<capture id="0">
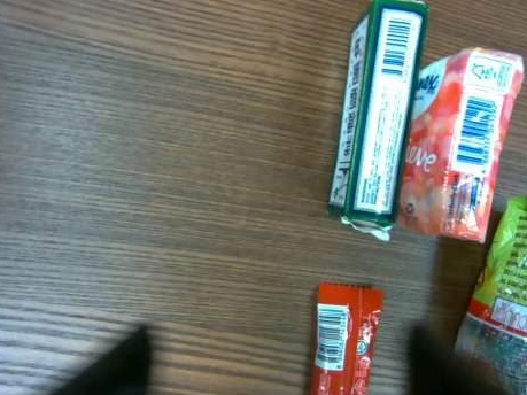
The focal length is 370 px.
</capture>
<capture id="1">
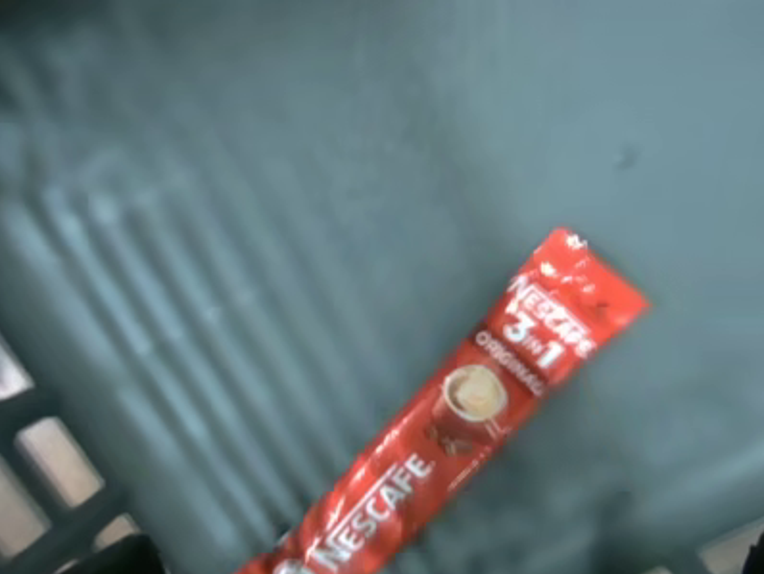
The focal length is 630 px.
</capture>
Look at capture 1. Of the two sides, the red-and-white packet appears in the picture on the right.
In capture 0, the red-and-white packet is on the right.
